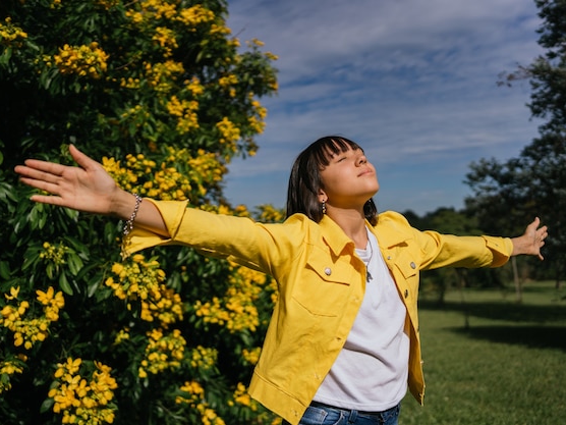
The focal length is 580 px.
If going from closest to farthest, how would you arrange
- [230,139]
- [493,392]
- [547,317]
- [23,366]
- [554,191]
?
[23,366], [230,139], [493,392], [554,191], [547,317]

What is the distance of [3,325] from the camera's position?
3093 mm

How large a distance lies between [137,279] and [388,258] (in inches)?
56.7

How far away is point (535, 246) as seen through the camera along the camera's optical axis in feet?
9.37

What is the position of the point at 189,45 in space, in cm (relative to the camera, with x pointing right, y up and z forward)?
(-81, 145, 506)

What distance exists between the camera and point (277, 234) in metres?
2.03

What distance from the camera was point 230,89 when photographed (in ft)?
17.1

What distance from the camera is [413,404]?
283 inches

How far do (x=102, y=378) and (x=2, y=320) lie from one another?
61cm

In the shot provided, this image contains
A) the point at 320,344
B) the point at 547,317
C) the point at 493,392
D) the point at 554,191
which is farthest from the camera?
the point at 547,317

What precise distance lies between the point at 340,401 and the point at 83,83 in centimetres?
258

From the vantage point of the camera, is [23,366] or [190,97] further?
[190,97]

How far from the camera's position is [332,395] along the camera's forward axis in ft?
6.76

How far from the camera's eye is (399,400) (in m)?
2.20

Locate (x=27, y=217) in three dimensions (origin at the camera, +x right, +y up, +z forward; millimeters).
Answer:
(-1383, -28, 3145)

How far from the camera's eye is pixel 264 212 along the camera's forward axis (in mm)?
5108

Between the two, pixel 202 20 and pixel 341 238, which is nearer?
pixel 341 238

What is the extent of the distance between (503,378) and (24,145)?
773cm

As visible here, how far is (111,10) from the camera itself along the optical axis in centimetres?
394

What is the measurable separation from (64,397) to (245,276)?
1661 mm

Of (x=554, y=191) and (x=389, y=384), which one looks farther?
(x=554, y=191)

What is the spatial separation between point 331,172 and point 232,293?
2.18m

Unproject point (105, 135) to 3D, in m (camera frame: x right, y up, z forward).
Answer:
(-1.21, 0.53, 3.97)
